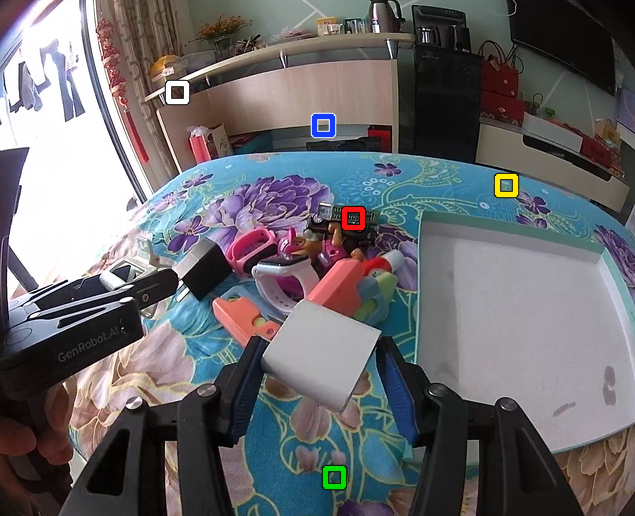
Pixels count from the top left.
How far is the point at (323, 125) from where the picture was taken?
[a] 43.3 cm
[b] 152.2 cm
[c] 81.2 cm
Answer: b
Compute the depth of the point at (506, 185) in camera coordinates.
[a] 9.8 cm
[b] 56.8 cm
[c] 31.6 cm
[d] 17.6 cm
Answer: c
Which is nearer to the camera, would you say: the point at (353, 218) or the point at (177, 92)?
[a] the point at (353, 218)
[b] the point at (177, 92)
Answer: a
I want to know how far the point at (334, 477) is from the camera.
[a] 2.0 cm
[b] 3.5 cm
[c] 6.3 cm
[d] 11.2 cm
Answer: d
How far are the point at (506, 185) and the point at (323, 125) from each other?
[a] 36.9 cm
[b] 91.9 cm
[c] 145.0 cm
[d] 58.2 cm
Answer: c
